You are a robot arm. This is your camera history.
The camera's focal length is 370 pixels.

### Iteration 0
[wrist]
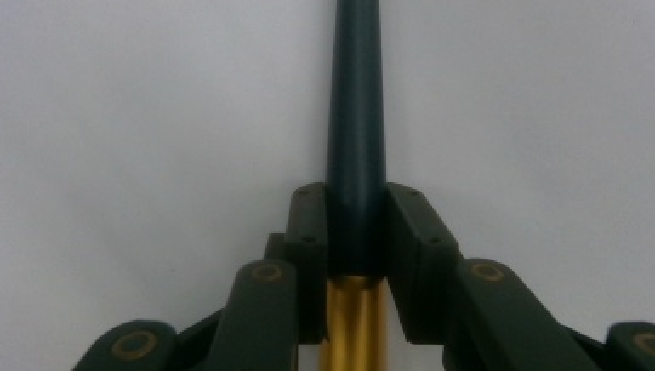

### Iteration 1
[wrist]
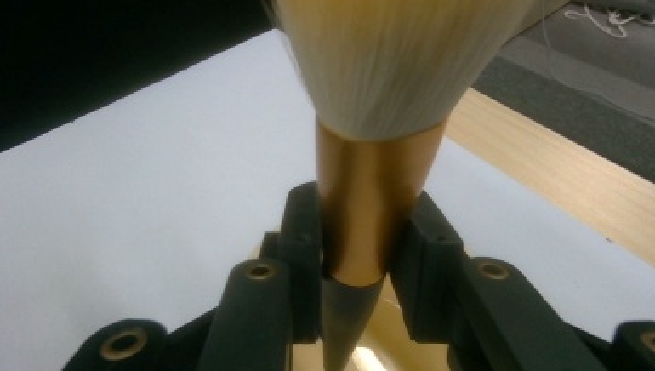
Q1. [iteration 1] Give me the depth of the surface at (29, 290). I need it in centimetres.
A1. 24.7

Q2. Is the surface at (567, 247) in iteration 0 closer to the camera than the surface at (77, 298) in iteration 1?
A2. yes

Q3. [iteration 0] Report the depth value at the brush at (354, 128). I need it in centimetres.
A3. 8.6

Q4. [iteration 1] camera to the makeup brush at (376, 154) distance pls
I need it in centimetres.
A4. 6.6

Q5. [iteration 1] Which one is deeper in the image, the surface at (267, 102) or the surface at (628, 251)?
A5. surface at (267, 102)

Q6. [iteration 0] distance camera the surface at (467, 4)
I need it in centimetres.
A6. 11.5

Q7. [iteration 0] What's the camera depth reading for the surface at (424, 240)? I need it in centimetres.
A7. 6.9

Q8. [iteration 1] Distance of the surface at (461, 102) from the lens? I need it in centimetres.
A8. 39.7

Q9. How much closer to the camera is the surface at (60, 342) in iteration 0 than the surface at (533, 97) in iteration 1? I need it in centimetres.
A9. 140.8

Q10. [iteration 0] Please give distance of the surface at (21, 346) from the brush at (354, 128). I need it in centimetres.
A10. 12.8

